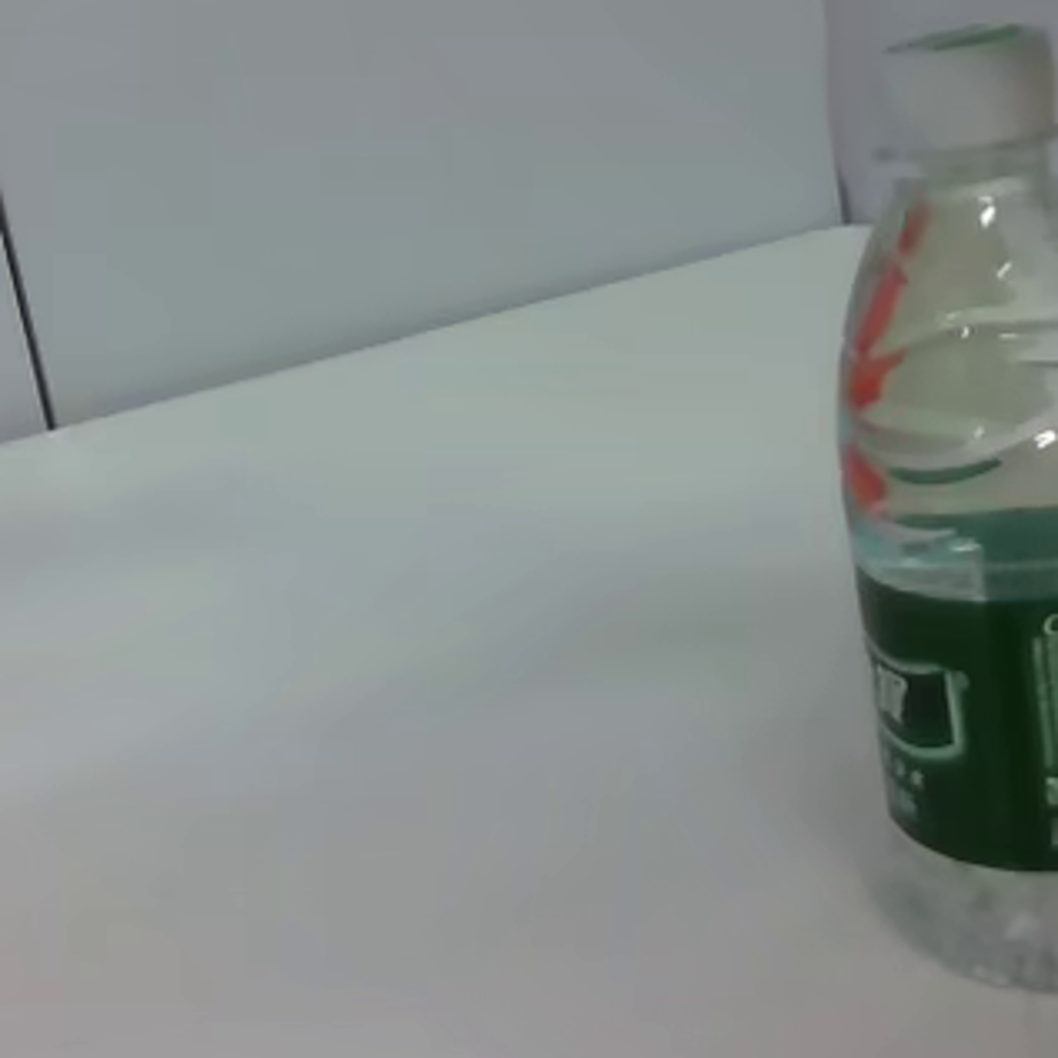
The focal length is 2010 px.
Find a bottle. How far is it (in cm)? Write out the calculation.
Pixel: (1026, 649)
Edges: (973, 35), (1053, 990)
Apparent size = sqrt((1053 - 973)**2 + (990 - 35)**2) = 958 px
Physical size ~ 18.1 cm
Depth = focal length * physical size / apparent size = 2010 * 18.1 / 958 = 38.0 cm
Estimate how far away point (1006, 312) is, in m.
0.361
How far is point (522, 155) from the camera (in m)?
0.951
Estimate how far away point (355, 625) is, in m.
0.621
